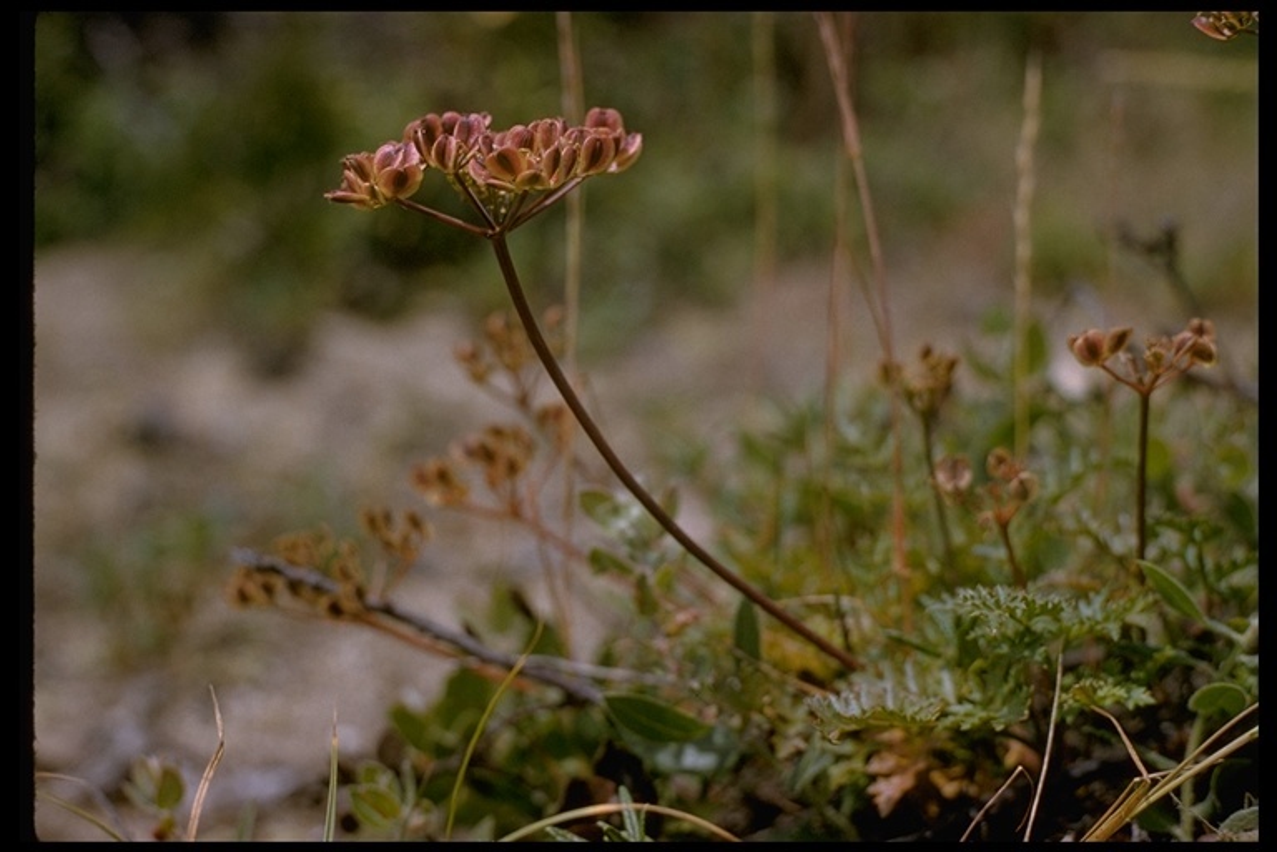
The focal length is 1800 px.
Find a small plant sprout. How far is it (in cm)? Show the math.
Position in the image: (506, 207)
Edge pixels: (446, 112), (845, 666)
Size in the image = √((845 - 446)² + (666 - 112)²) = 683 px
Real size ≈ 18.7 cm
Distance = focal length × real size / size in the image = 1800 × 18.7 / 683 = 49.3 cm
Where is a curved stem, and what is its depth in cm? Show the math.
Position in the image: (631, 476)
Edge pixels: (491, 237), (850, 669)
Size in the image = √((850 - 491)² + (669 - 237)²) = 562 px
Real size ≈ 16.3 cm
Distance = focal length × real size / size in the image = 1800 × 16.3 / 562 = 52.2 cm
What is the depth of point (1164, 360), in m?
0.527
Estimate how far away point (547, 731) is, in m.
0.674
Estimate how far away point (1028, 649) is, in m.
0.550
